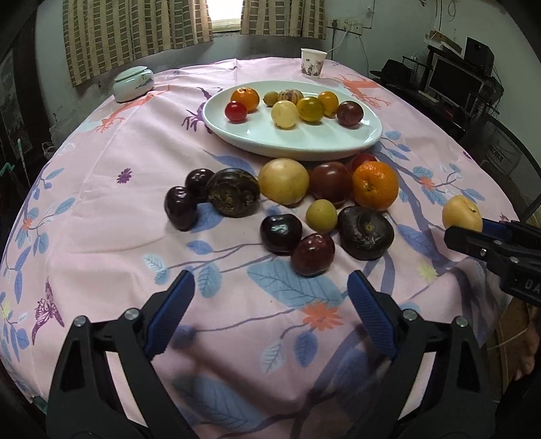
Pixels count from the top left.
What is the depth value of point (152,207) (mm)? From where the picture was taken, point (152,207) is about 182 mm away.
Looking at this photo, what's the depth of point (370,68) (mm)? The distance between the lens and point (370,68) is 1047 mm.
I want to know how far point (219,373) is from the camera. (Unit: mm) From the lens, point (219,373) is about 88 mm away.
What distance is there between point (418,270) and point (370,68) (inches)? Point (370,68) lies at a distance from point (418,270) of about 59.1 in.
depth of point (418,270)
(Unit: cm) Point (418,270) appears at a camera distance of 14.0 cm.
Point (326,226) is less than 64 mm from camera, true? No.
